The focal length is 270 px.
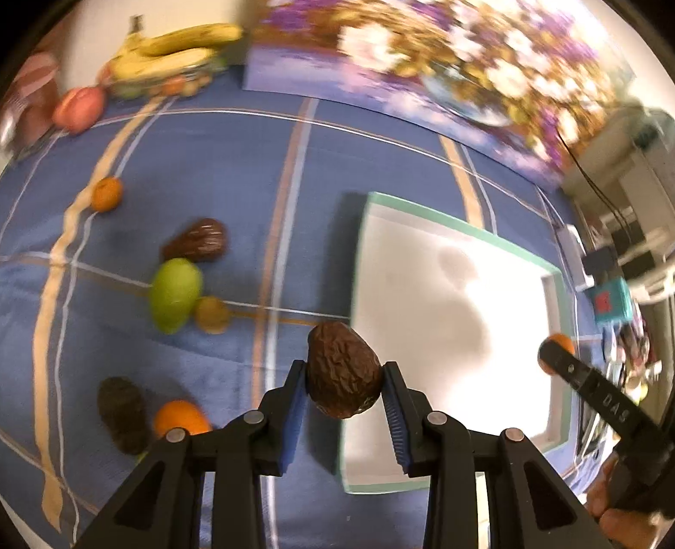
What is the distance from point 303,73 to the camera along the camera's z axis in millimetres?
269

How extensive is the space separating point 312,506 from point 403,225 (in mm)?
250

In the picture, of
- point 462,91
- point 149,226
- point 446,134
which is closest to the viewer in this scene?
point 149,226

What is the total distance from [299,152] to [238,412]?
0.238 meters

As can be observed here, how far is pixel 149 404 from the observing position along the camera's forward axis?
135 mm

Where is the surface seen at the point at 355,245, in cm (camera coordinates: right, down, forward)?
(1.5, -2.5, 22.3)

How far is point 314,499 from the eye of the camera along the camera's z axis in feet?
0.452

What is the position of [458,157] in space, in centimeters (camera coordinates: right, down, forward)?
(16.9, -16.9, 32.0)

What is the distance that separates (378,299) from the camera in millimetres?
208

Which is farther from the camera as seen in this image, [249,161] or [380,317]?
[249,161]

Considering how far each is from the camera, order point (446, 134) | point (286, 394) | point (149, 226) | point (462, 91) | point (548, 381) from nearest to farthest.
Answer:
point (286, 394), point (149, 226), point (548, 381), point (462, 91), point (446, 134)

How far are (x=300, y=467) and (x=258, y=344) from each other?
3.69 inches

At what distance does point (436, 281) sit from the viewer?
22.9 cm

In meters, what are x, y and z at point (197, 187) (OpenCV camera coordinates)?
(-0.127, -0.081, 0.206)

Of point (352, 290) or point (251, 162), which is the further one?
point (251, 162)

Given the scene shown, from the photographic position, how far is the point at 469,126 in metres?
0.317

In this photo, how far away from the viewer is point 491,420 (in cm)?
19.1

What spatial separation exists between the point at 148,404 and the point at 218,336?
78mm

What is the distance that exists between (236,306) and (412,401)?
0.141 m

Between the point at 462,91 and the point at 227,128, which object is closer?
the point at 227,128

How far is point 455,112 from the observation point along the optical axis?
304 millimetres

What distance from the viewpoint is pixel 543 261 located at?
0.256 m

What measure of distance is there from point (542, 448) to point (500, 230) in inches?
10.82
